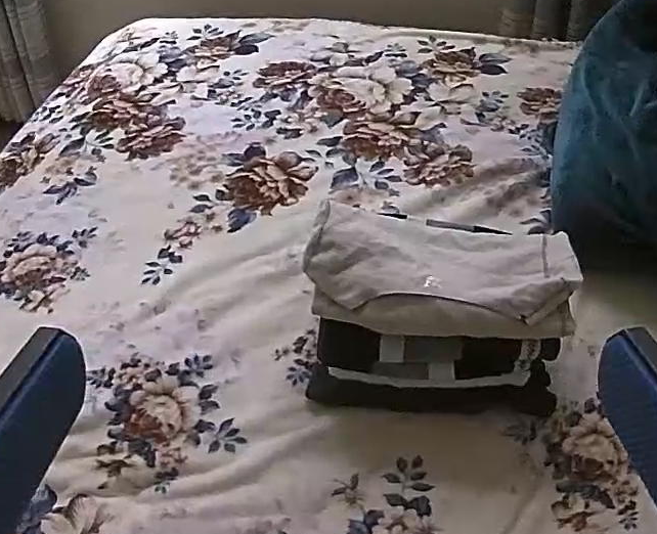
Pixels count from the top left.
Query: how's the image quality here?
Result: It's a bit soft and grainy, but the main items are still clear.
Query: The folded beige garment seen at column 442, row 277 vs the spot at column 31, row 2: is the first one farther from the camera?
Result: no
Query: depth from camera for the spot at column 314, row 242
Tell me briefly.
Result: About 73.6 cm.
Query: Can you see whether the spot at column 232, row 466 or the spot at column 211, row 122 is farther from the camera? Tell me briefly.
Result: Probably the spot at column 211, row 122.
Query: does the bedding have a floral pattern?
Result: Yes, it's floral.
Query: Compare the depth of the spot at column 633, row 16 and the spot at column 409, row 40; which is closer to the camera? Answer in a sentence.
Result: The nearer one is the spot at column 633, row 16.
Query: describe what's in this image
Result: A stack of folded clothes, light ones over dark ones, sits on a flower-patterned bed between two blue gripper fingers, with a teal plush-looking object at the right.
